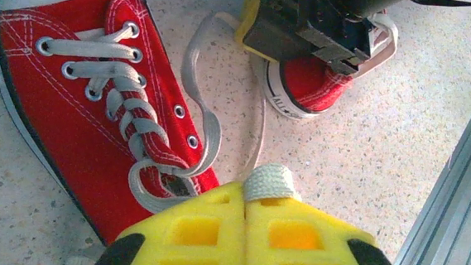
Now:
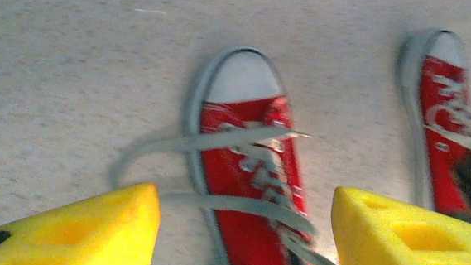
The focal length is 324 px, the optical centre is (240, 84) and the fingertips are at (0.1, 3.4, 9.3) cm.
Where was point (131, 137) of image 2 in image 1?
out of view
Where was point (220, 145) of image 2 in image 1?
[42, 71]
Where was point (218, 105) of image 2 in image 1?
[24, 12]
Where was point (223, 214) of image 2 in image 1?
[68, 163]
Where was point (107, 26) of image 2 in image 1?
out of view
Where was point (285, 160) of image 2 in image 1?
[146, 71]
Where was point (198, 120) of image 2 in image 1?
out of view
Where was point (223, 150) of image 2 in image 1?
[50, 77]
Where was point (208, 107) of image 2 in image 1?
[6, 18]
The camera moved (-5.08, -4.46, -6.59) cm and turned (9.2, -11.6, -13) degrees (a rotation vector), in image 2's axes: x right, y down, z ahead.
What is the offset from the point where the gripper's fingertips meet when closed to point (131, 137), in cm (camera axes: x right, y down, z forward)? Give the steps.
In image 1: out of view, so can't triangulate
Estimated depth: about 25.5 cm
Right of the camera = (x - centre x) * depth / focal length = (131 - 240) * 25.5 / 324 = -8.6 cm
Down from the camera = (y - centre y) * depth / focal length = (137 - 84) * 25.5 / 324 = 4.2 cm
Offset = (right, down, depth) - fingertips = (-8.6, 4.2, 25.5) - (0.1, 3.4, 9.3) = (-8.7, 0.8, 16.2) cm
Between the fingers? no
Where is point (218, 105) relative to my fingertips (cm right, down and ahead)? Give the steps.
In image 1: (24, 12)
Lens distortion: small
Without the rotation = (24, 12) rotated by (-9.2, 11.6, 13) degrees = (126, 35)
Shift in x = 126 - 218 = -92 px
Pixels from centre = 126 - 240 = -114 px
Depth = (focal length * move right - pixels from centre * move ahead) / shift = (324 * (-5.08) - (-114) * (-6.59)) / (-92) = (-1645.92 - 751.26) / (-92) = -2397.18 / (-92) = 26.1 cm
Right of the camera = (x - centre x) * depth / focal length = (218 - 240) * 26.1 / 324 = -1.8 cm
Down from the camera = (y - centre y) * depth / focal length = (105 - 84) * 26.1 / 324 = 1.7 cm
Offset = (right, down, depth) - fingertips = (-1.8, 1.7, 26.1) - (0.1, 3.4, 9.3) = (-1.9, -1.7, 16.8) cm
Between the fingers? no
